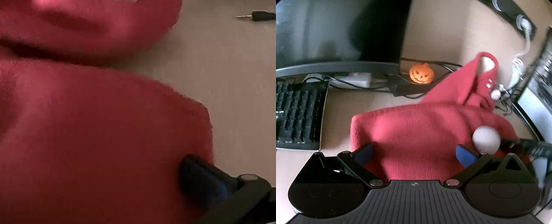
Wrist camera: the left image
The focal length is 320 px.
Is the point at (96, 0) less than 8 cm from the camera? No.
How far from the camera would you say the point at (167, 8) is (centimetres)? About 21.1 cm.
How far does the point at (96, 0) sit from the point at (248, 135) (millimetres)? About 123 mm.
